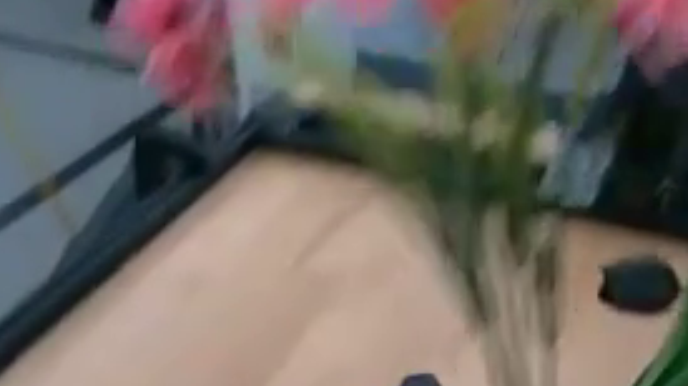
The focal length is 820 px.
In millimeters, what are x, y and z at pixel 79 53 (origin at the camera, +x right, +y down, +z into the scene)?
(-910, -480, 3189)

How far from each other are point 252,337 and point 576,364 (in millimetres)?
232

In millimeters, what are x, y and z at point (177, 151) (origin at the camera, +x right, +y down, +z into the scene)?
(-143, -34, 776)

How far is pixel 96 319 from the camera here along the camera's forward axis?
1.986 ft

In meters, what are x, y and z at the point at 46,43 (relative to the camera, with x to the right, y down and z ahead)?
(-1.039, -0.521, 3.257)

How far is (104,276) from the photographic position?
2.116 ft

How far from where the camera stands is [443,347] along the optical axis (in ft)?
1.903

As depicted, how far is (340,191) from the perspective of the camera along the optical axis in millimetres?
766

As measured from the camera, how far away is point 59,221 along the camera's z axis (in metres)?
2.278

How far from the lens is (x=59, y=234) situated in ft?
7.324

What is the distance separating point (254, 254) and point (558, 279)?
0.811ft

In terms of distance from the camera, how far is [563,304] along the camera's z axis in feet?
2.036

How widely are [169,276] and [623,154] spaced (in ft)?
1.318

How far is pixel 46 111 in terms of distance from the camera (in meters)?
2.802

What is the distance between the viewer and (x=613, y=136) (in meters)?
0.713
